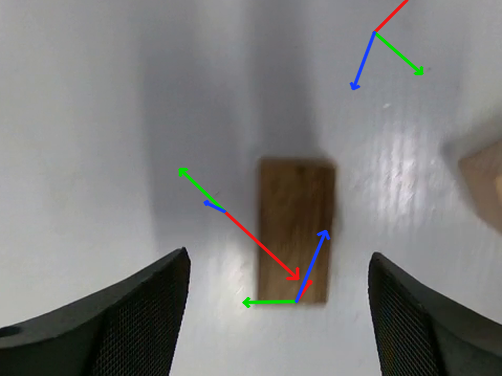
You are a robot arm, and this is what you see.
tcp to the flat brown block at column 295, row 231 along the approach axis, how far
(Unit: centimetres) 1.3 cm ahead.
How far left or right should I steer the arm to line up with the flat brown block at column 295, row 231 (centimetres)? 0.6 cm right to line up with the flat brown block at column 295, row 231.
